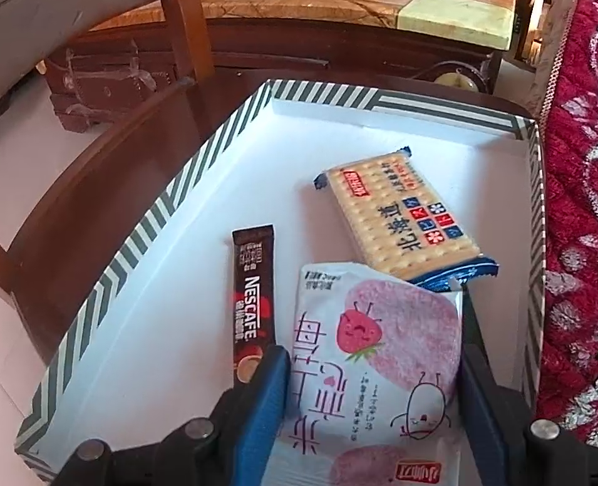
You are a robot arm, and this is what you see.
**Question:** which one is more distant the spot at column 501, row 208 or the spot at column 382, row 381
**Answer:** spot at column 501, row 208

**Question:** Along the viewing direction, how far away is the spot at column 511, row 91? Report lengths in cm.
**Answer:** 101.5

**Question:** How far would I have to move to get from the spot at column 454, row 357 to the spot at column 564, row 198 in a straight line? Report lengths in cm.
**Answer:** 24.3

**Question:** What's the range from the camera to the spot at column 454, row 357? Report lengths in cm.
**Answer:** 10.1

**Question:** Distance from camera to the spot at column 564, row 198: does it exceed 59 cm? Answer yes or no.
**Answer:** No

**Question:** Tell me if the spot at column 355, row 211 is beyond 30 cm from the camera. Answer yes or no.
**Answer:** No

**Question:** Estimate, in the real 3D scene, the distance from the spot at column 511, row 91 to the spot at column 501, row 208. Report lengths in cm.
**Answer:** 105.0

